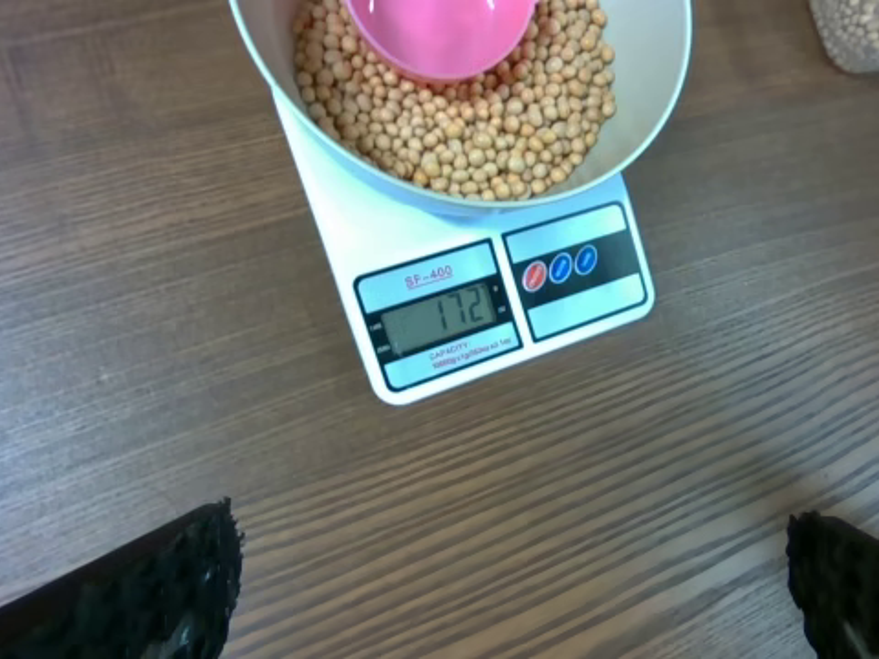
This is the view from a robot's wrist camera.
hand lateral shift for the bowl at (x=663, y=92): right by 5.2 cm
hand lateral shift for the beans at (x=473, y=136): left by 2.4 cm
depth reading for the beans at (x=473, y=136): 25.6 cm
forward fingertip travel left to the bowl at (x=663, y=92): 17.8 cm
